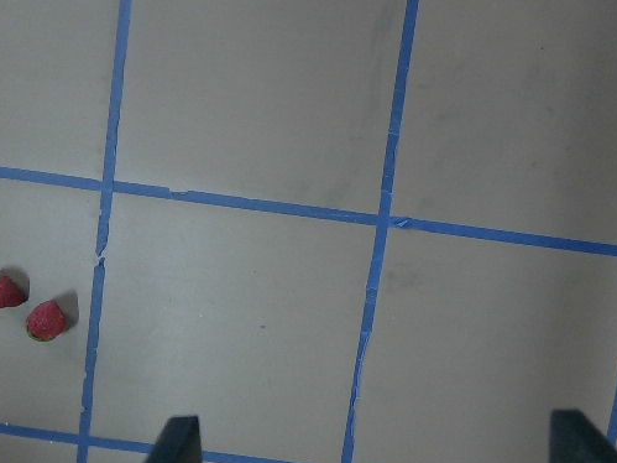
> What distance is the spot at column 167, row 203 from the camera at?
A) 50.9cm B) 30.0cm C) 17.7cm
A)
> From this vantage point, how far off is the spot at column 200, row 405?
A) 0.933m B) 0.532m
B)
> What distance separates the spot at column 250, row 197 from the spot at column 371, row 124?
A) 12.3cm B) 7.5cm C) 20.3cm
A)
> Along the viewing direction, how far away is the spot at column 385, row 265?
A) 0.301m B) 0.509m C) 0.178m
B)
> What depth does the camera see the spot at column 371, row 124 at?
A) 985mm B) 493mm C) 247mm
B)
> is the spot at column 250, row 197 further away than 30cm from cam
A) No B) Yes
B)
